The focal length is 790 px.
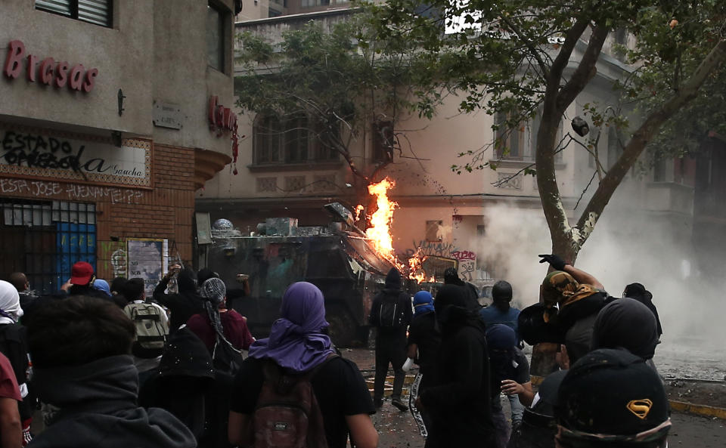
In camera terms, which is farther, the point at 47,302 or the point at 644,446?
the point at 47,302

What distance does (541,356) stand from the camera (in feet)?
16.5

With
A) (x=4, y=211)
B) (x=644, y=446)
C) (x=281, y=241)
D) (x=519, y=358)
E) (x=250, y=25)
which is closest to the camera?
(x=644, y=446)

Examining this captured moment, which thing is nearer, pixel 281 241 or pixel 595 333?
pixel 595 333

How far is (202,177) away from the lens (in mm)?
13633

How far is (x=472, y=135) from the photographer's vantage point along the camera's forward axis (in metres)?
24.1

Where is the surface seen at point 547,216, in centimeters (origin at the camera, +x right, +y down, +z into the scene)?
(258, -11, 1113)

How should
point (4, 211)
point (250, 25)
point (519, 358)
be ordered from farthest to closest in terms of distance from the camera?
point (250, 25) > point (4, 211) > point (519, 358)

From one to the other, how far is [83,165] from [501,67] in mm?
6162

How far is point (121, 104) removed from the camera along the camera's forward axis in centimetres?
1089

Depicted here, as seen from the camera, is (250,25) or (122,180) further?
(250,25)

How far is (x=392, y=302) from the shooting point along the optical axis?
32.6ft

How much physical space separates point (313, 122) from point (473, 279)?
7.38 m

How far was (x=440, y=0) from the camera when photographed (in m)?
10.4

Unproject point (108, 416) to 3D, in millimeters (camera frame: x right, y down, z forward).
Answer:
(-688, 521, 2146)

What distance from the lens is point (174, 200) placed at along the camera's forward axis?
39.7ft

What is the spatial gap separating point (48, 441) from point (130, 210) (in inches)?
385

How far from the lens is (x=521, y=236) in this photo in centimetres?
2348

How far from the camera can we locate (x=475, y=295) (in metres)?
8.66

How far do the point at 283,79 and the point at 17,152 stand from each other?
15.5 meters

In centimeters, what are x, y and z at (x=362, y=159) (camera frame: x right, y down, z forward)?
(-1, -208, 2536)

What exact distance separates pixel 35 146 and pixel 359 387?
8367mm

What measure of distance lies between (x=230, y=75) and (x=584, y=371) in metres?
12.1
